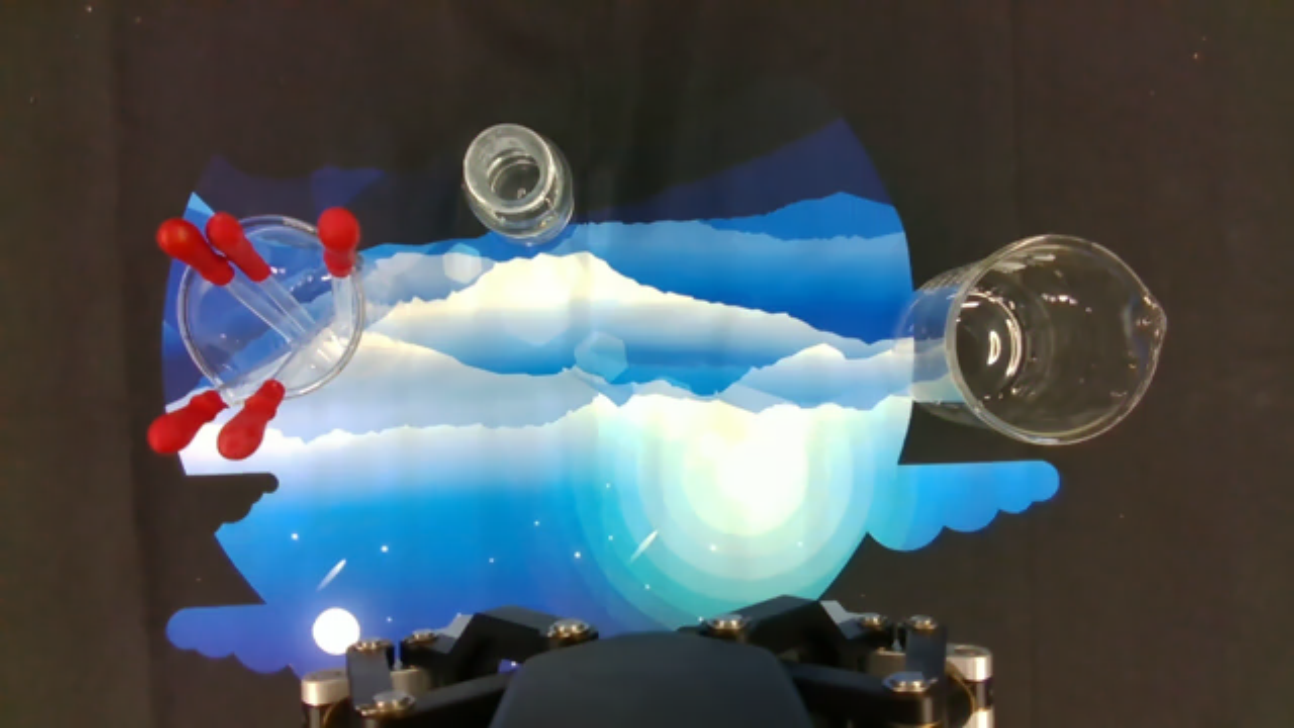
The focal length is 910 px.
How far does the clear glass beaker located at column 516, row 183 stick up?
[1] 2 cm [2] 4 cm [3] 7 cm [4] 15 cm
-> [3] 7 cm
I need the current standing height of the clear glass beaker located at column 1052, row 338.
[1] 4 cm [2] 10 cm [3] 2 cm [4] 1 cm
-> [2] 10 cm
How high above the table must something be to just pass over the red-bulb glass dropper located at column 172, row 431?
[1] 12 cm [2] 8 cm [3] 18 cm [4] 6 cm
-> [1] 12 cm
